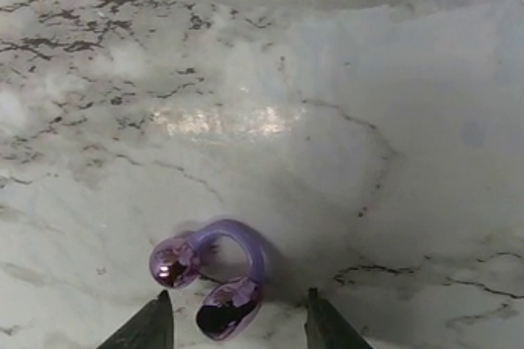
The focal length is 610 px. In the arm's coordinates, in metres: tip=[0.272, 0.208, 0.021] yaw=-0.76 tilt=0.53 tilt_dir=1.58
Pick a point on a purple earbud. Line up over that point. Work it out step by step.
Purple earbud: pixel (231, 306)
Spot straight below the gripper: (239, 313)
Offset right in the picture: about -0.002 m
Offset up in the picture: about 0.002 m
Picture right, in the arm's axes = (cos(yaw), sin(yaw)) = (cos(-0.76), sin(-0.76)) = (0.725, -0.689)
Picture up, in the arm's axes = (-sin(yaw), cos(yaw)) = (0.689, 0.725)
Move = offset right * picture right + offset up * picture up = -0.002 * (0.725, -0.689) + 0.002 * (0.689, 0.725) = (0.000, 0.003) m
Goal = tip + move = (0.272, 0.208) + (0.000, 0.003) = (0.272, 0.211) m
Length of the move = sqrt(0.000^2 + 0.003^2) = 0.003 m
Lined up to begin with (within 0.02 m)? 0.003 < 0.02, so yes
